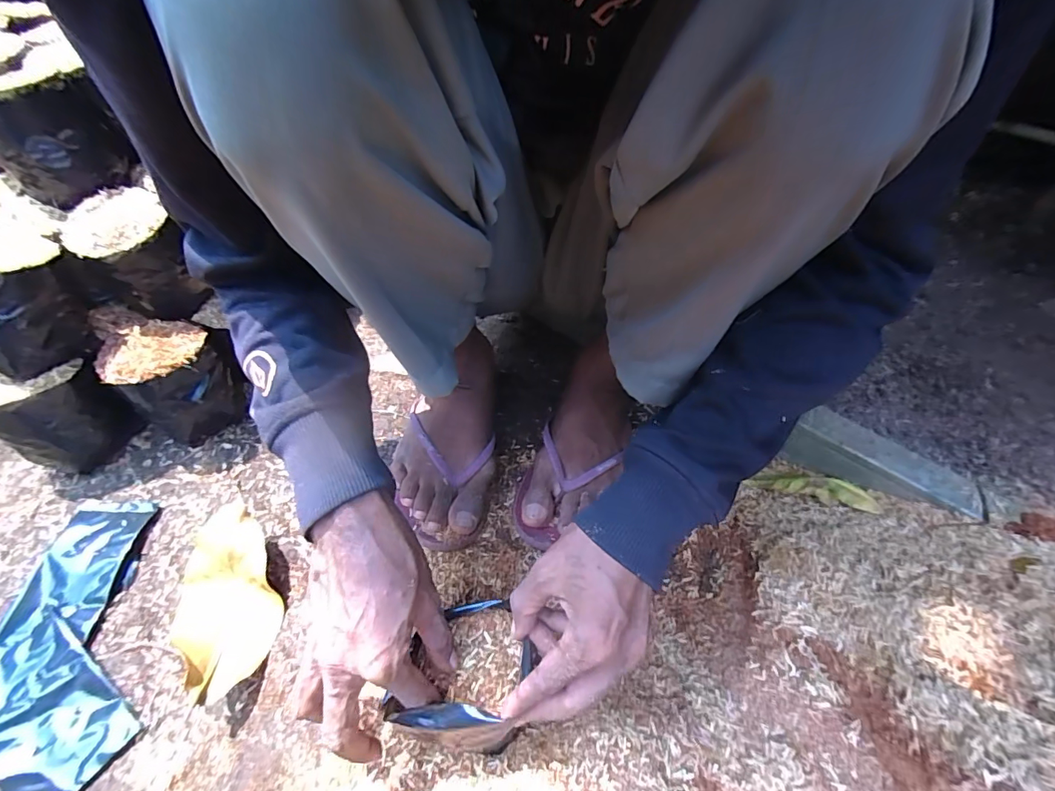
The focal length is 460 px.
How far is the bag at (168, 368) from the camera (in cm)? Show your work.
Opposite edges: (96, 373), (242, 373)
True span ≈ 16.2 cm
Apparent span = 242 − 96 = 146 px
Distance = focal length × true span / apparent span = 460 × 16.2 / 146 = 51.0 cm
